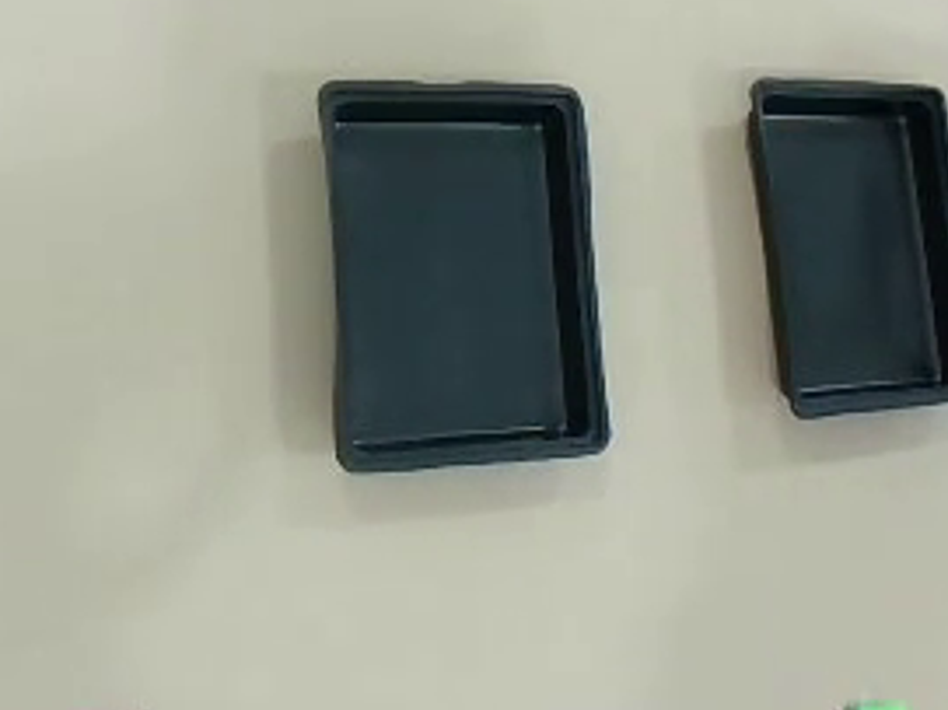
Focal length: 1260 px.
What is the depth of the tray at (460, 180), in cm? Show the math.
Physical size ≈ 18.9 cm
Opposite edges: (454, 86), (473, 463)
Size in the image = sqrt((473 - 454)^2 + (463 - 86)^2) = 377 px
Depth = focal length * physical size / size in the image = 1260 * 18.9 / 377 = 63.2 cm
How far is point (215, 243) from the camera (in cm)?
60.8
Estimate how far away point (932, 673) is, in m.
0.717
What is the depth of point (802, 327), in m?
0.706
